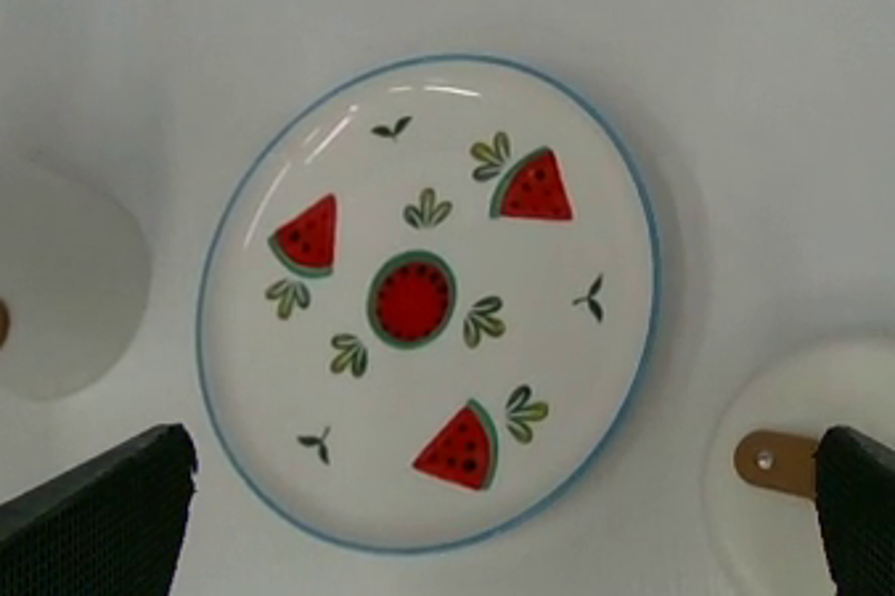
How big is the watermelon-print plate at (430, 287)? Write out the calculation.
Actual span ≈ 20.6 cm
Edge pixels: (427, 56), (427, 549)
Span in pixels = 549 − 56 = 493 px
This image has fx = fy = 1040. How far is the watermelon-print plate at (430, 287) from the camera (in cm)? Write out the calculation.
Distance = focal length × actual span / span in pixels = 1040 × 20.6 / 493 = 43.5 cm
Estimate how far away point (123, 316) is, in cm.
47.8
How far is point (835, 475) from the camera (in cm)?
14.1
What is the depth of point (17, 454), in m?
0.49
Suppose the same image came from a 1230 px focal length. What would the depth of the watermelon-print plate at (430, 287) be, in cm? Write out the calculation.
Distance = focal length × actual span / span in pixels = 1230 × 20.6 / 493 = 51.4 cm
